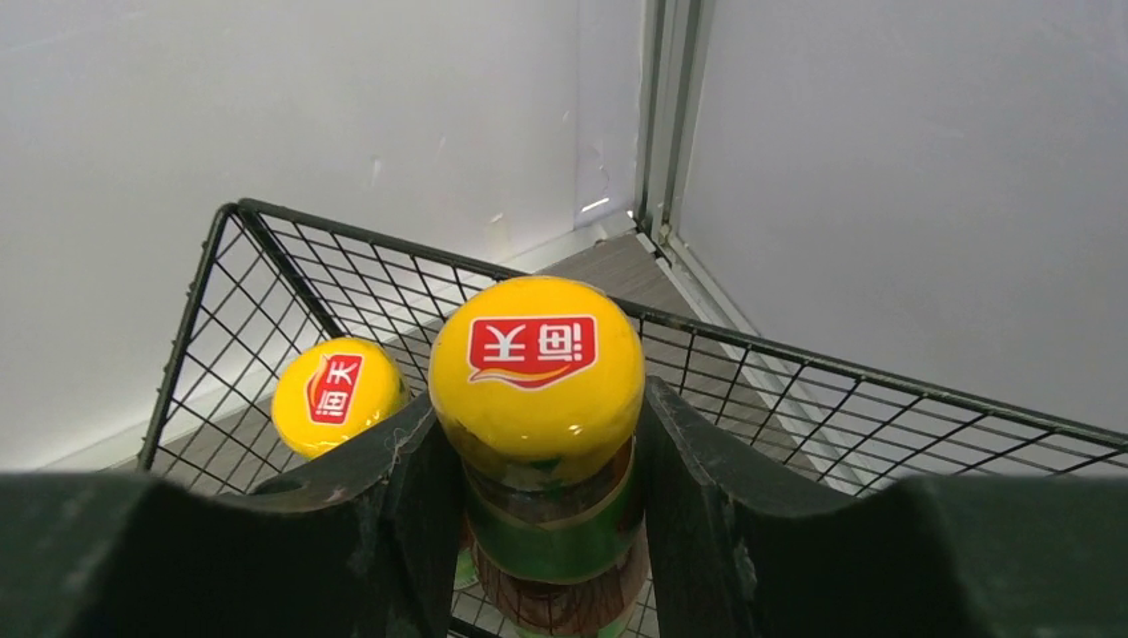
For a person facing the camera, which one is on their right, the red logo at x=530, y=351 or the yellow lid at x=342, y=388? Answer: the yellow lid
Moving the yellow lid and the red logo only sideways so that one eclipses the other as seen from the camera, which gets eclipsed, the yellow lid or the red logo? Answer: the yellow lid
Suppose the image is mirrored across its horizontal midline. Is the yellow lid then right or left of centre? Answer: left
